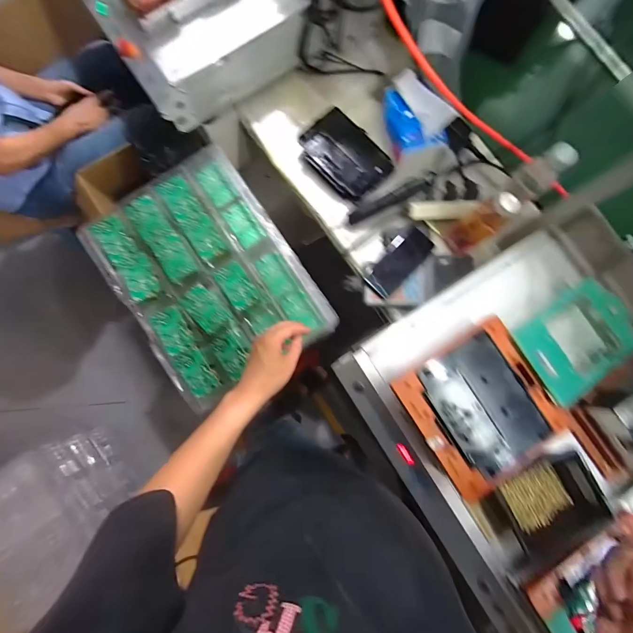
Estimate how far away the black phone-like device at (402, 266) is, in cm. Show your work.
Opposite edges: (424, 232), (370, 289)
True span: about 17.4 cm
Span in pixels = sqrt((424 - 370)^2 + (289 - 232)^2) = 79 px
Focal length: about 320 px
Depth = focal length * true span / span in pixels = 320 * 17.4 / 79 = 70.5 cm
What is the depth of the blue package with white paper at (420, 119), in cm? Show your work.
Opposite edges: (404, 69), (429, 146)
True span: about 17.5 cm
Span in pixels = sqrt((429 - 404)^2 + (146 - 69)^2) = 81 px
Depth = focal length * true span / span in pixels = 320 * 17.5 / 81 = 69.1 cm
